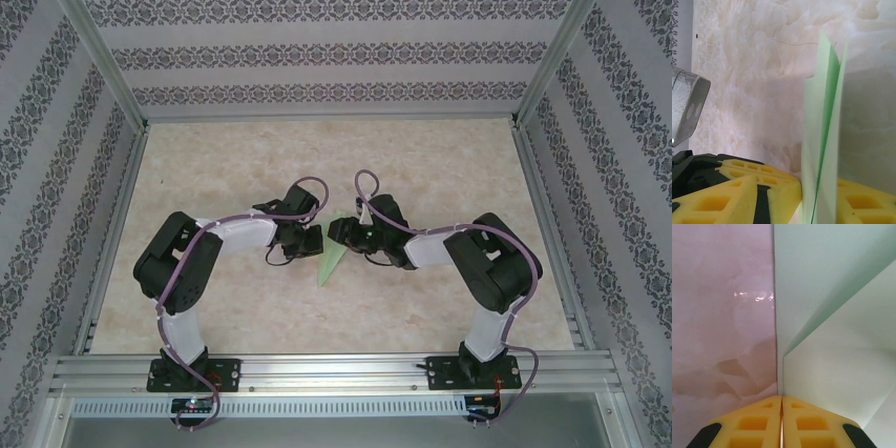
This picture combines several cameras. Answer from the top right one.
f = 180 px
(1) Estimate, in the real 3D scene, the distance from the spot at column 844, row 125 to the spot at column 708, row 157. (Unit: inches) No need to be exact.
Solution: about 4 inches
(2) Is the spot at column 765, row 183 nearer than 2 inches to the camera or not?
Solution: no
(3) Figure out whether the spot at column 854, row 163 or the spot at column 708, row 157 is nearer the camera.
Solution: the spot at column 854, row 163
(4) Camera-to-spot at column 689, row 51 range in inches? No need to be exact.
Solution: about 23 inches
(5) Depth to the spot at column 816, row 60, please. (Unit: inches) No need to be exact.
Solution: about 5 inches
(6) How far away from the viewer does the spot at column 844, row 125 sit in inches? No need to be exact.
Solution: about 4 inches
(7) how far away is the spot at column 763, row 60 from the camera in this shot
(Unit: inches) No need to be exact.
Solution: about 8 inches
